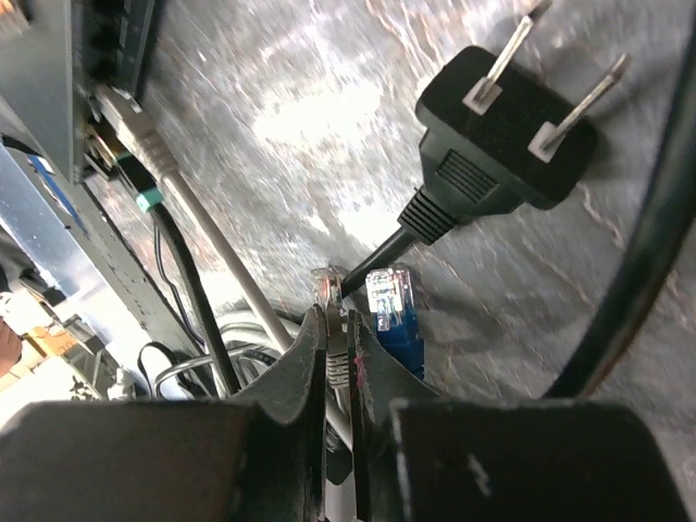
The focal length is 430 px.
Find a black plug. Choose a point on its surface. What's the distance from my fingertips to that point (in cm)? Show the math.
Where the fingertips would meet: pixel (340, 321), depth: about 14.9 cm
Black plug: pixel (506, 144), depth: about 7.1 cm
Ahead = object depth - fingertip depth = 7.1 - 14.9 = -7.8 cm
Right of the fingertips: about 2.9 cm
Down from the fingertips: about -4.0 cm
Straight-line distance = sqrt(ahead^2 + right^2 + down^2) = sqrt((-7.8)^2 + 2.9^2 + (-4.0)^2) = 9.2 cm
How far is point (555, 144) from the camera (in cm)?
7.0
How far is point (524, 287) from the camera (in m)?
0.102
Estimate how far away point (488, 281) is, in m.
0.108
